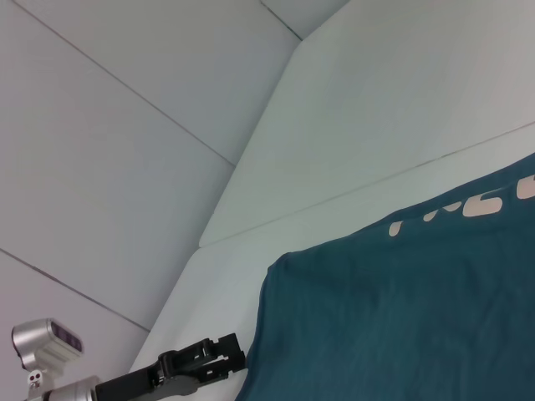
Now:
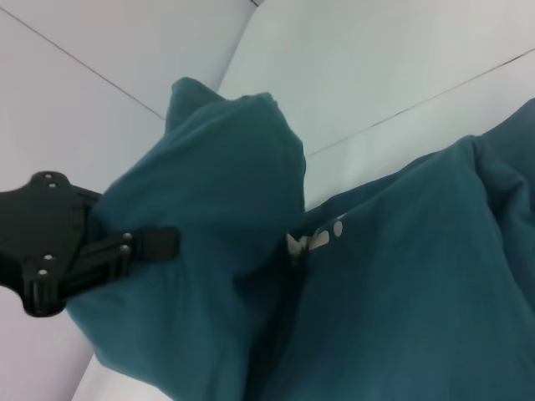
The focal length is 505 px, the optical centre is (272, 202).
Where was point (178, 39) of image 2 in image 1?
[224, 70]
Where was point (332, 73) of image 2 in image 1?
[376, 111]
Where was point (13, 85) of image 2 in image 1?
[68, 110]
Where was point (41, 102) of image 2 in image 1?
[93, 126]
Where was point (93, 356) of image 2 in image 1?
hidden
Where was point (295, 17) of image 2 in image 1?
[339, 52]
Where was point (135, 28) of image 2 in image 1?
[184, 59]
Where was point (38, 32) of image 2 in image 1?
[94, 61]
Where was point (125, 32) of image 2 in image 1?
[175, 62]
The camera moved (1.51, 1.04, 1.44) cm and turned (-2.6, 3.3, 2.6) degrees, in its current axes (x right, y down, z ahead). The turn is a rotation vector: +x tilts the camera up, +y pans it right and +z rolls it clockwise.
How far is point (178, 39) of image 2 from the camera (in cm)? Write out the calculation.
In image 1: (224, 70)
Lens distortion: small
Without the rotation = (224, 70) rotated by (2.6, -3.3, -2.6) degrees = (187, 47)
Shift in x = 187 − 178 = 9 px, too small to triangulate
Depth by eye ≈ 107.5 cm
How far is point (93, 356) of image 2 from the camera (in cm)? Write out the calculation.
In image 1: hidden, so can't triangulate
Depth by eye ≈ 86.6 cm
